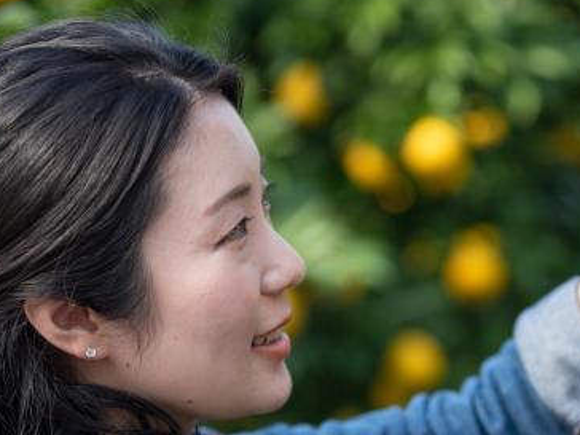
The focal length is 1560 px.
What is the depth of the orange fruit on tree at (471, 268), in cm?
257.8
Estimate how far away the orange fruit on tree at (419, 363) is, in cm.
257.4
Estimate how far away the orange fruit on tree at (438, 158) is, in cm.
243.4
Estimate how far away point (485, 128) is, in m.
2.568
